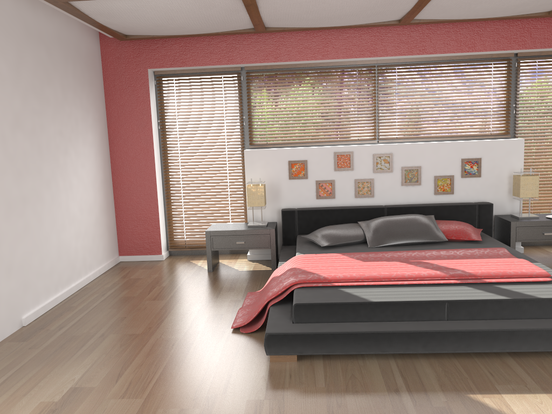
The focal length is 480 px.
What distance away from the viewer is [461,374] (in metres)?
2.59

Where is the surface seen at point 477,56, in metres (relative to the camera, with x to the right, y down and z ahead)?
(2.13, -1.60, 5.06)

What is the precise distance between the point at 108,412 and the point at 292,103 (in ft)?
12.3

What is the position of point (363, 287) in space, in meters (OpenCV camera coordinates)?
(0.58, 0.53, 3.17)

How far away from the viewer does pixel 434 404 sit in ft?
7.61

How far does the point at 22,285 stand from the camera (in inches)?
141

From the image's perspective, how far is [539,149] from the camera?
5175mm

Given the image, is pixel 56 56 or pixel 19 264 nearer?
pixel 19 264

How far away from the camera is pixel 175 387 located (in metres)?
2.58

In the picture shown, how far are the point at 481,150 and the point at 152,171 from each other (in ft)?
11.5

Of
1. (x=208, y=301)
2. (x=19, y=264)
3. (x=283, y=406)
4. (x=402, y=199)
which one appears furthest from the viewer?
(x=402, y=199)

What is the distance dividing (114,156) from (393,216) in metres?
3.06

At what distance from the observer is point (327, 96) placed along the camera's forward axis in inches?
205

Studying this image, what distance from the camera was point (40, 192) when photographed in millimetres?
3865

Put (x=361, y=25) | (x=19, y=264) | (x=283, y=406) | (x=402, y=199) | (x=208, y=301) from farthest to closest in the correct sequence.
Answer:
(x=402, y=199) > (x=361, y=25) > (x=208, y=301) > (x=19, y=264) > (x=283, y=406)

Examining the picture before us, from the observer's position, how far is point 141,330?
3388mm

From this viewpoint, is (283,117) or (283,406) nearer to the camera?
(283,406)

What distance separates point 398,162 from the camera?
5013 mm

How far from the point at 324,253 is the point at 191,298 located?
46.9 inches

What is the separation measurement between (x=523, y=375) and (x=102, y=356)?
8.04ft

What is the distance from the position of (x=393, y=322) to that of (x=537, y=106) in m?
3.53

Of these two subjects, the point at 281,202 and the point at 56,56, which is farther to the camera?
the point at 281,202

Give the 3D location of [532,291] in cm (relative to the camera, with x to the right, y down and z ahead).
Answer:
(159, 52, 295)
